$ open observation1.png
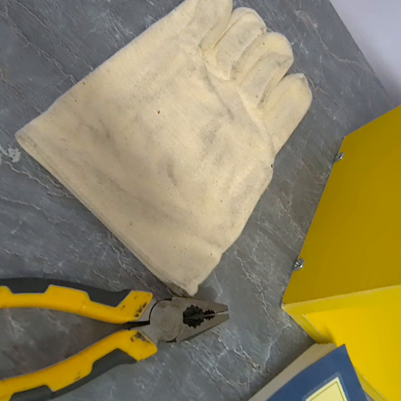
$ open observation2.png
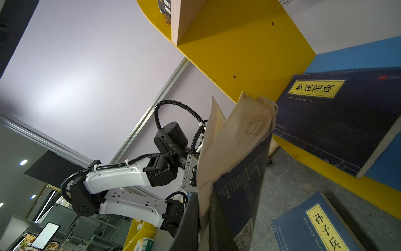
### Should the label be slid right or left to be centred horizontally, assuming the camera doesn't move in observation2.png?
left

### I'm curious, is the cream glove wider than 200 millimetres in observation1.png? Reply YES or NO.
NO

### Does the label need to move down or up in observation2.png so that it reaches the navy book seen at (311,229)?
down

